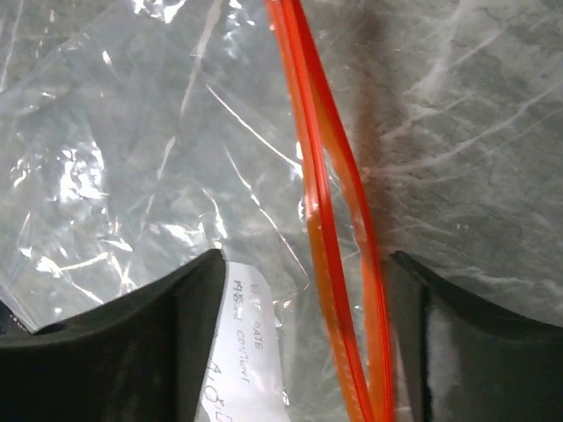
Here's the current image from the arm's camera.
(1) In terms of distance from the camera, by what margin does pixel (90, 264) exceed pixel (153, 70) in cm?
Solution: 10
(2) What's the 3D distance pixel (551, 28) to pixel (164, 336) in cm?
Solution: 13
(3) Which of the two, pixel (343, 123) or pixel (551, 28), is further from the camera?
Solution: pixel (343, 123)
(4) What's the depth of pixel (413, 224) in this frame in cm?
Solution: 14
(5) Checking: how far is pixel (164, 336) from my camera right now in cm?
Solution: 9
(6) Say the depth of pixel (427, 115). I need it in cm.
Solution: 13
